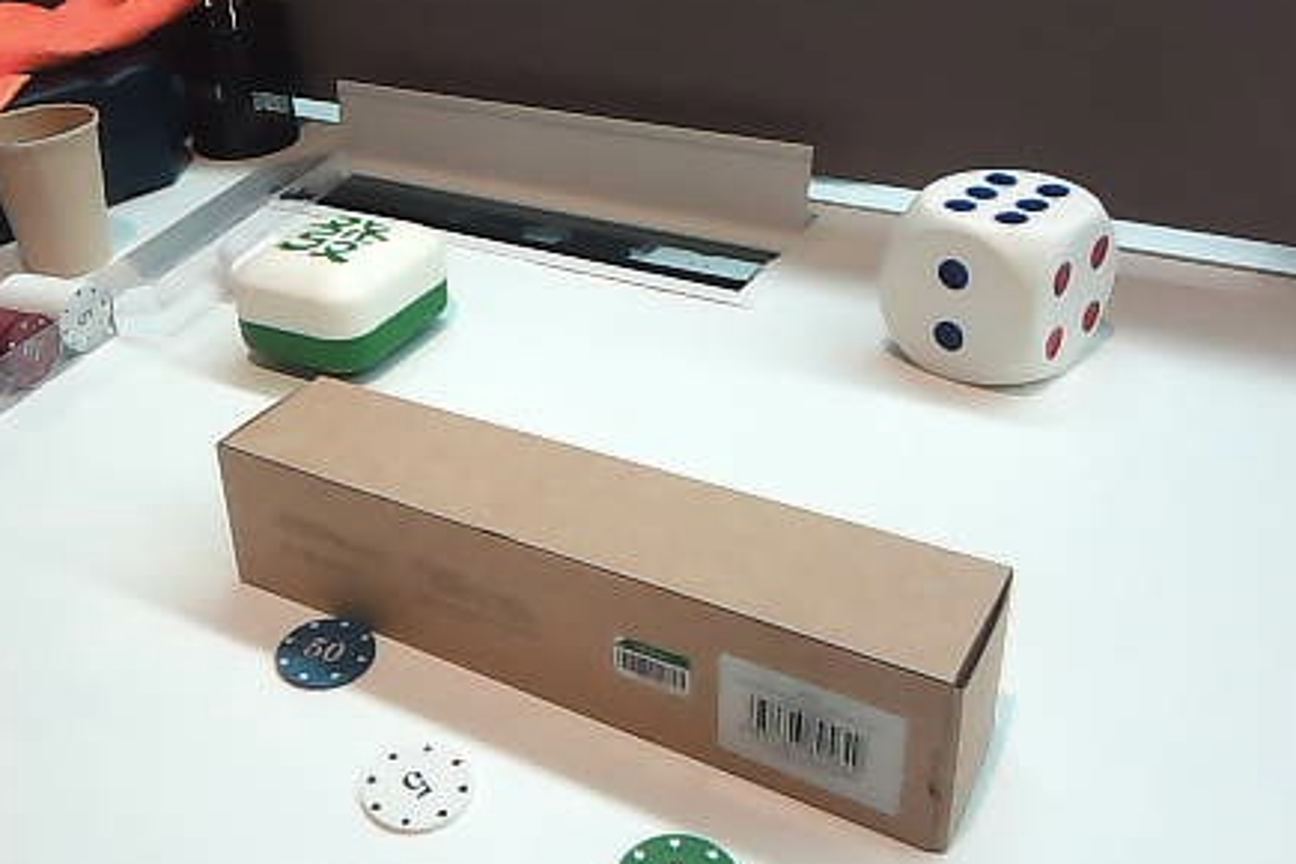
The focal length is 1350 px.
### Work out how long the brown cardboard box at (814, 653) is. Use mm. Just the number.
291

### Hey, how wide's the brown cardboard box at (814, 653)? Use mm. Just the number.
88

